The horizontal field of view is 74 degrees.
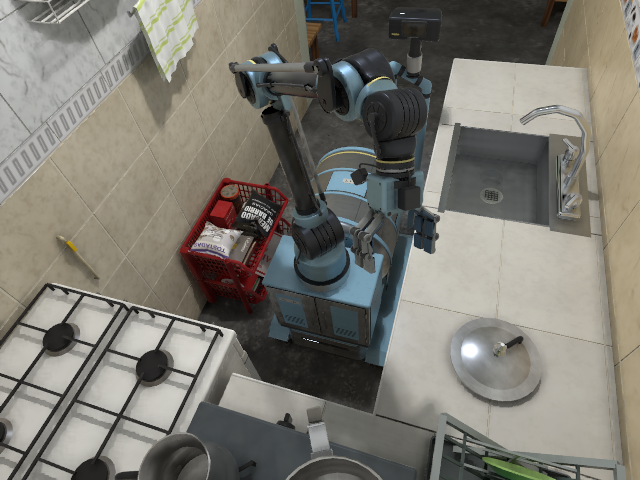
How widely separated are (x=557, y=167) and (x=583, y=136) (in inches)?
7.72

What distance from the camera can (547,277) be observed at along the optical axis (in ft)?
3.660

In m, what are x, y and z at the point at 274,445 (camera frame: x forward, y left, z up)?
(0.840, 0.089, -0.403)

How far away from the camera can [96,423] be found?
0.966m

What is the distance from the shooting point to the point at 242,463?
82.5 centimetres

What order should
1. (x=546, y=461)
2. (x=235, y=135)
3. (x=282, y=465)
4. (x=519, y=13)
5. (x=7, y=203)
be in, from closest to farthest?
(x=546, y=461) → (x=282, y=465) → (x=7, y=203) → (x=235, y=135) → (x=519, y=13)

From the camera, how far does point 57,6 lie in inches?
44.27

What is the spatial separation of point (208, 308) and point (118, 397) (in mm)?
1195

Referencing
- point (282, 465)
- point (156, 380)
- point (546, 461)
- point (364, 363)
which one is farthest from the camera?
point (364, 363)

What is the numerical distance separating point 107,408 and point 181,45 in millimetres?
1183

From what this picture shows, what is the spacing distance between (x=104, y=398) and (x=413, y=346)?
73.8 cm

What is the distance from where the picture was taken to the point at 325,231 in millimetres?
1318

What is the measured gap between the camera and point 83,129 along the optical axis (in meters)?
1.277

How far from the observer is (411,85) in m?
3.209

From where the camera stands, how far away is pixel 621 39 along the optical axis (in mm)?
1335

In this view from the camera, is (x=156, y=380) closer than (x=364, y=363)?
Yes

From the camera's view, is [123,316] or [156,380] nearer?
[156,380]

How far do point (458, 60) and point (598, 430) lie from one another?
1429 mm

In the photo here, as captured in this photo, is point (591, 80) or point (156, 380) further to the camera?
point (591, 80)

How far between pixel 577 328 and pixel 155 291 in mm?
1498

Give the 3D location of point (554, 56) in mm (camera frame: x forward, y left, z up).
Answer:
(2320, -1270, 994)

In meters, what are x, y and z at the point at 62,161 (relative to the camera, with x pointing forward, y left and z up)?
(1.228, 0.738, 0.225)

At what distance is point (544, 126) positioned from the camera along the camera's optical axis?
4.823 feet
